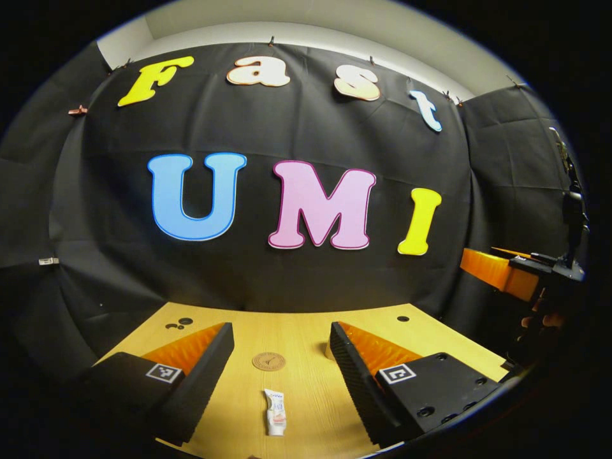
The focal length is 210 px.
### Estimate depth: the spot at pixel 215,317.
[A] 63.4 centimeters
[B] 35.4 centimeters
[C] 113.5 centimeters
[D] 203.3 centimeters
A

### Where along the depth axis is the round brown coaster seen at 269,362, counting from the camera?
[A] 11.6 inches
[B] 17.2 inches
B

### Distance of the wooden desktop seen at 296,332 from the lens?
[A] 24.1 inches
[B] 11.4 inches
A

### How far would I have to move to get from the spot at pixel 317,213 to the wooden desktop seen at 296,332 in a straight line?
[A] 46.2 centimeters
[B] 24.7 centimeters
A

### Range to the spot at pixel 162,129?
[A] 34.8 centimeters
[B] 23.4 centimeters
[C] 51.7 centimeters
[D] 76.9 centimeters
C

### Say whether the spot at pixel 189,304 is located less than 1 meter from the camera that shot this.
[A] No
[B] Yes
B

